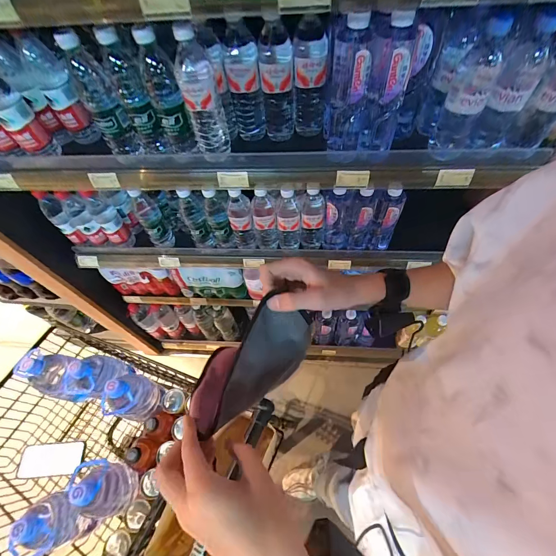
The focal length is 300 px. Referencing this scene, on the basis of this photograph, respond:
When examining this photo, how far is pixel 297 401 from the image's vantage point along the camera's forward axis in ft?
4.771

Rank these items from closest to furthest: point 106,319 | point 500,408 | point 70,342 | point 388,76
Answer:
point 500,408 < point 388,76 < point 70,342 < point 106,319

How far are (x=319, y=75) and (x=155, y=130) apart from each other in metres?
0.332

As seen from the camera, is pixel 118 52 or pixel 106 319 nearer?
pixel 118 52

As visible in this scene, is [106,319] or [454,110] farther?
[106,319]

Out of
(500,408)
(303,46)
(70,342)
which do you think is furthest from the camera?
(70,342)

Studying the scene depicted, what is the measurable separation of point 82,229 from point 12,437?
0.581m

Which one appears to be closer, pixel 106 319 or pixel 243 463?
pixel 243 463

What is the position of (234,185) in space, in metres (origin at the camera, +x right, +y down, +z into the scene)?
(-0.093, -0.200, 0.652)

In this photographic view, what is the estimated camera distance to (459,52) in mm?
500

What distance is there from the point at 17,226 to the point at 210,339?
842 millimetres

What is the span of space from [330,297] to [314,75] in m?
0.425

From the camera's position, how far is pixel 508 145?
1.795ft

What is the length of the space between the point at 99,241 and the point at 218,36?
2.150 ft

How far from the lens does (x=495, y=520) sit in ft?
0.666

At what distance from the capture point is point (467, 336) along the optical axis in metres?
0.316

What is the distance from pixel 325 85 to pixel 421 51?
0.162 meters

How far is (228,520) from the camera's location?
0.736 feet

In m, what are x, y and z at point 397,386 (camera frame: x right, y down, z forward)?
(0.171, 0.155, 0.431)

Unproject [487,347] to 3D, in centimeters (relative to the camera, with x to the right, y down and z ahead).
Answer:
(18.6, 6.2, 26.7)

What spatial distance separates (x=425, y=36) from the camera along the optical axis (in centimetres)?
46.4

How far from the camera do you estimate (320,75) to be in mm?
542

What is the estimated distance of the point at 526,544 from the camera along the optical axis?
0.578 feet
